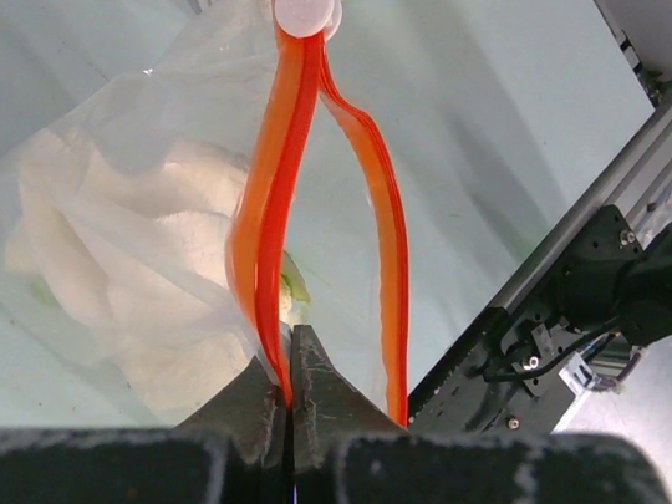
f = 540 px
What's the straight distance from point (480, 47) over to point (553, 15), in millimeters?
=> Approximately 102 mm.
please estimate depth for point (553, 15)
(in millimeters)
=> 534 mm from the camera.
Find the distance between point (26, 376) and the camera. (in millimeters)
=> Looks like 309 mm.
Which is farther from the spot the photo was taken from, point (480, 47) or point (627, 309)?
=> The more distant is point (480, 47).
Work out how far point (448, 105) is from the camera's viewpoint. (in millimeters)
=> I'd estimate 469 mm.
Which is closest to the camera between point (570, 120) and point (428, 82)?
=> Point (428, 82) is closer to the camera.
